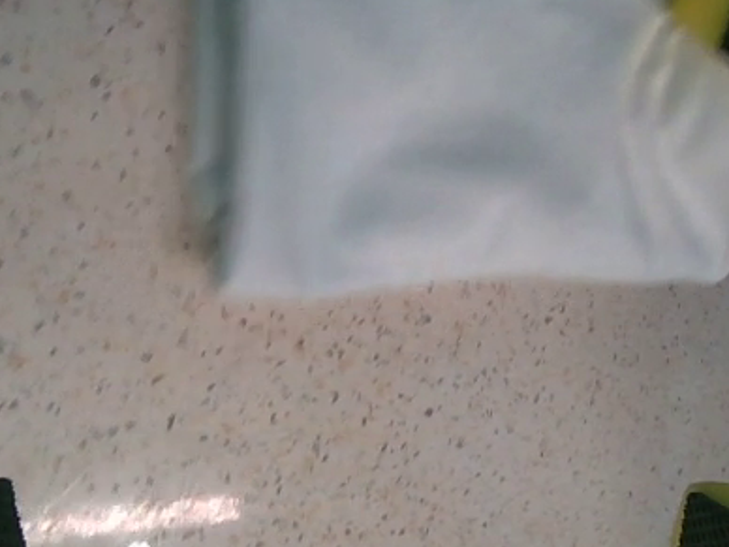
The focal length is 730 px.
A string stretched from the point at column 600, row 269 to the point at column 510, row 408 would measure 0.071m.
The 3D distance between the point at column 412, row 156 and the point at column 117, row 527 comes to 0.139m.
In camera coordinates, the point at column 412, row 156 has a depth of 0.227m.
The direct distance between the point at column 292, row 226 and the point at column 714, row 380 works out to 0.301m.
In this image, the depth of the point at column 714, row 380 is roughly 0.413m.
